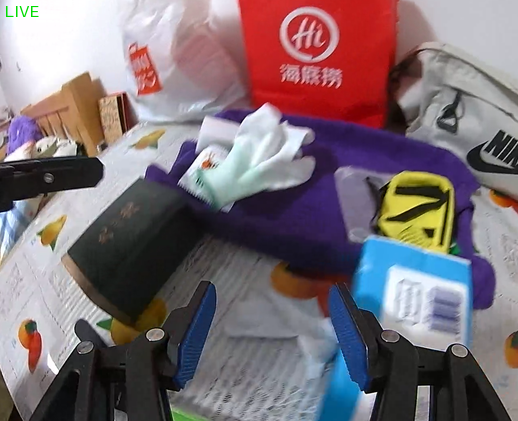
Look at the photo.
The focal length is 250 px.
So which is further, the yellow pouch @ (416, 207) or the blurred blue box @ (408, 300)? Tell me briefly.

The yellow pouch is the farther one.

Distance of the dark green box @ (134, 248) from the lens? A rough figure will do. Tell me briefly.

I'd estimate 18cm.

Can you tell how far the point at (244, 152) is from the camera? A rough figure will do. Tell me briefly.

That's 26cm.

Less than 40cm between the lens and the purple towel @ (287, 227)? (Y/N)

Y

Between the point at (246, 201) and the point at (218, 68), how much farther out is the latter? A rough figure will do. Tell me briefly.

Roughly 10cm farther from the camera.

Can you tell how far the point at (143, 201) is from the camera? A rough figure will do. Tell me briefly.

21cm.

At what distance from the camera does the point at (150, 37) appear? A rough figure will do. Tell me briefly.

The point at (150, 37) sits about 30cm away.

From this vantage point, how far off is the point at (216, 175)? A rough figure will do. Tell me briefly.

It's 24cm away.

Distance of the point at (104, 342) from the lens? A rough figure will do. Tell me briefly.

Its depth is about 18cm.

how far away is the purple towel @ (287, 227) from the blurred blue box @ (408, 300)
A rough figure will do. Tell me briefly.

11cm

